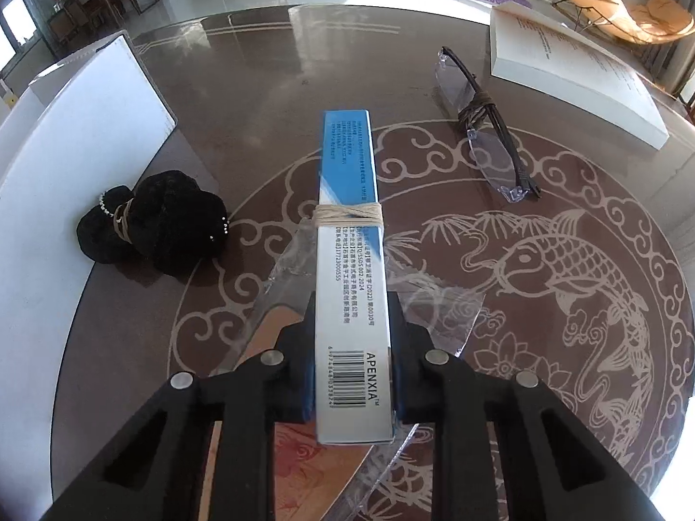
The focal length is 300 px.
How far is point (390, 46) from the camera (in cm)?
25.1
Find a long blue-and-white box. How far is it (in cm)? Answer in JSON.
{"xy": [351, 260], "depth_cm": 10.4}
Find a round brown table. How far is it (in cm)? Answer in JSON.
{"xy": [564, 271], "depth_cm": 13.9}
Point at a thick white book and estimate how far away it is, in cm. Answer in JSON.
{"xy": [574, 77], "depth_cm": 18.6}
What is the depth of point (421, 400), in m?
0.067
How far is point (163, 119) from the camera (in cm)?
18.9
